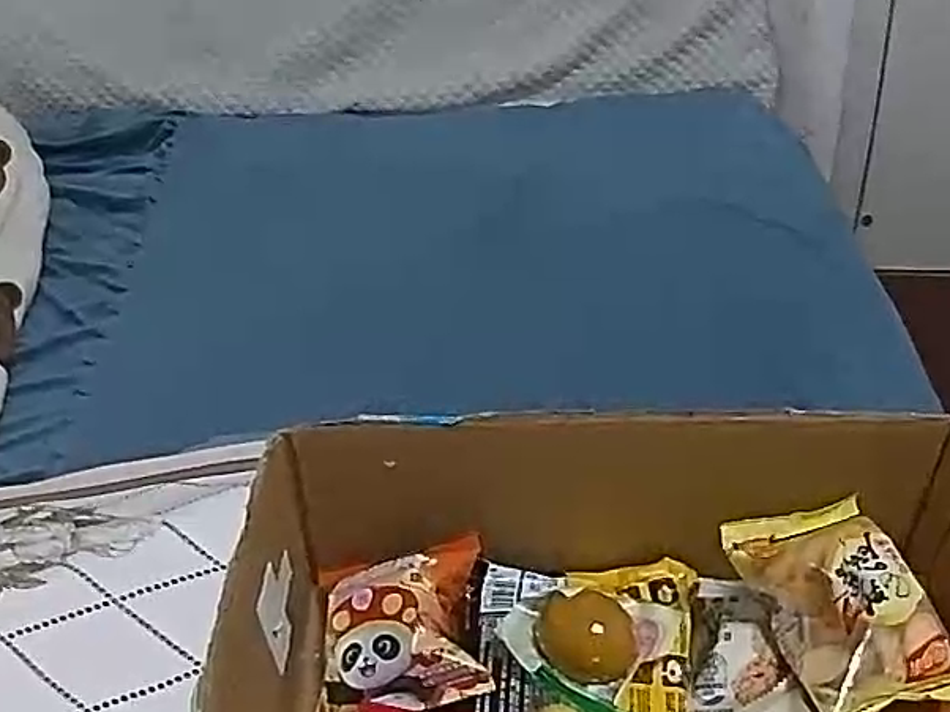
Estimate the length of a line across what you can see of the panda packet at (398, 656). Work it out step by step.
True size ≈ 6.6 cm
Edges: (374, 564), (412, 709)
Size in the image = √((412 - 374)² + (709 - 564)²) = 150 px
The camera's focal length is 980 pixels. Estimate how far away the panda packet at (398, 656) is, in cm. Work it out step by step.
Depth = focal length · true size / size in the image = 980 · 6.6 / 150 = 43.1 cm
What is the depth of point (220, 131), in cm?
149.6
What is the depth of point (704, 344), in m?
1.093
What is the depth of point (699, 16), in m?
1.431
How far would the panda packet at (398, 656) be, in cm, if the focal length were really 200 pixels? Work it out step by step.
Depth = focal length · true size / size in the image = 200 · 6.6 / 150 = 8.8 cm
